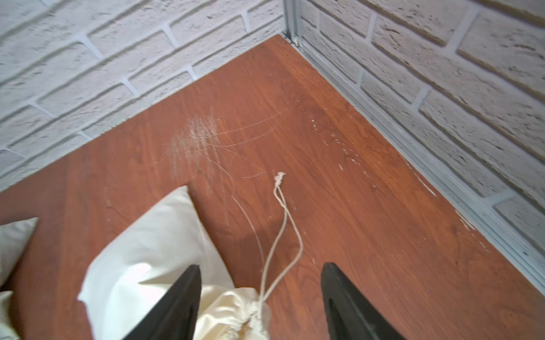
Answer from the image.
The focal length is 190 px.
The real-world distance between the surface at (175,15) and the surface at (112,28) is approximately 0.122 metres.
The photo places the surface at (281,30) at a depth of 0.518 metres.
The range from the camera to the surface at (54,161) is 0.494 metres.
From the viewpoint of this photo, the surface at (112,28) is 0.375 metres away.
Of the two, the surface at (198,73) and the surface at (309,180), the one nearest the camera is the surface at (309,180).
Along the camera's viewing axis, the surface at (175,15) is 0.404 metres out.
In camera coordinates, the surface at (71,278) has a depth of 0.332 metres.
